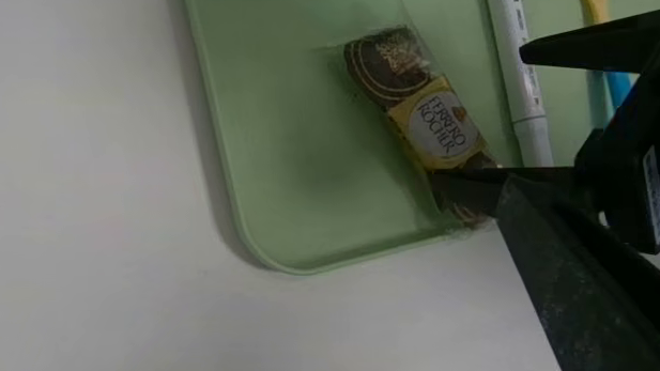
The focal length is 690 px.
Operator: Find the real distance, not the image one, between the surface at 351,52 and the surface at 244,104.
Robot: 2.5 inches.
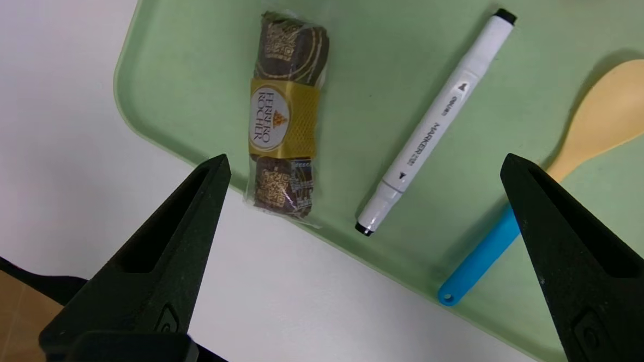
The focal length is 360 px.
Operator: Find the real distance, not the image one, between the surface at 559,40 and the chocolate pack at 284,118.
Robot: 6.4 inches.
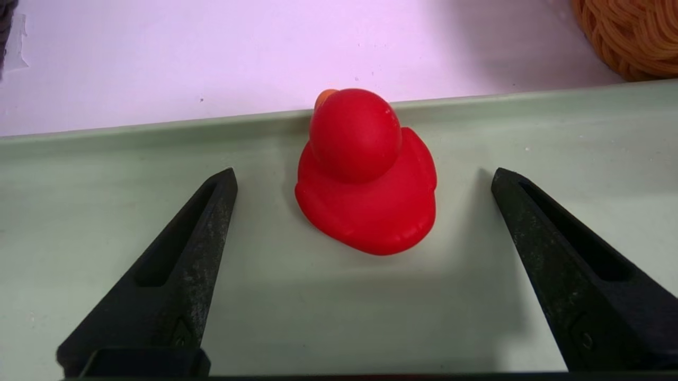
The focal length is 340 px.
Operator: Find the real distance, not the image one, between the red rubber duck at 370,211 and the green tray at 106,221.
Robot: 4.0 inches.
